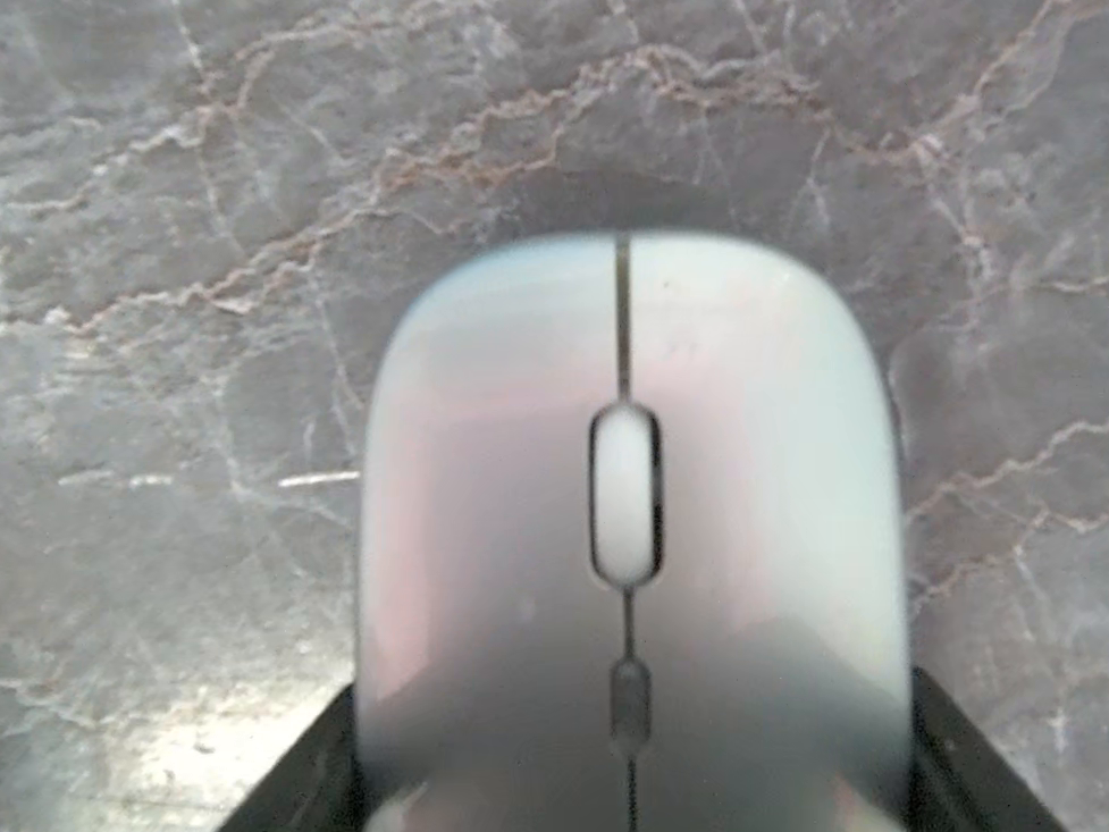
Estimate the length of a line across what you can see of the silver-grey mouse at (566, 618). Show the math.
True span: about 5.2 cm
Edge pixels: (359, 620), (904, 616)
Apparent span = sqrt((904 - 359)^2 + (620 - 616)^2) = 545 px
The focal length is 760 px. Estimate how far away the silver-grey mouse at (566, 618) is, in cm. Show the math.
Depth = focal length * true span / apparent span = 760 * 5.2 / 545 = 7.3 cm
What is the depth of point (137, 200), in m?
0.10
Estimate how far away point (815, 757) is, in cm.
7.0
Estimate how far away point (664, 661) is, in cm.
7.1
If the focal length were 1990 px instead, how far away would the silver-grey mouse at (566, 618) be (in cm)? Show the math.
Depth = focal length * true span / apparent span = 1990 * 5.2 / 545 = 19.0 cm
